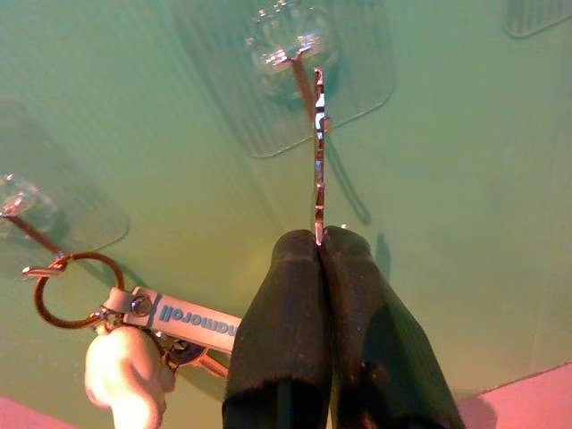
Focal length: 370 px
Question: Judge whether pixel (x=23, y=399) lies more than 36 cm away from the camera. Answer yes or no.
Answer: no

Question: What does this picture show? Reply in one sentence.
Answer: A dark gripper holds a thin, shiny metal piece with a jagged edge, in front of a green surface with clear stick-on hooks and a keyring with a pale figure hanging from one of them.

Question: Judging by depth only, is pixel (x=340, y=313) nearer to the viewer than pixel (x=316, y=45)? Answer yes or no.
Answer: yes

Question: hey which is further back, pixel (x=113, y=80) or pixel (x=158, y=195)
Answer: pixel (x=158, y=195)

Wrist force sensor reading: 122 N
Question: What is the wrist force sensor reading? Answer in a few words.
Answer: 122 N

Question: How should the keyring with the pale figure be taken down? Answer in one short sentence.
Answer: Hold its metal ring and lift it gently off the hook.

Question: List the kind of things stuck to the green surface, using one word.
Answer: Hooks

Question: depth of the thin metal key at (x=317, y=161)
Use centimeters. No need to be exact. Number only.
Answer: 12

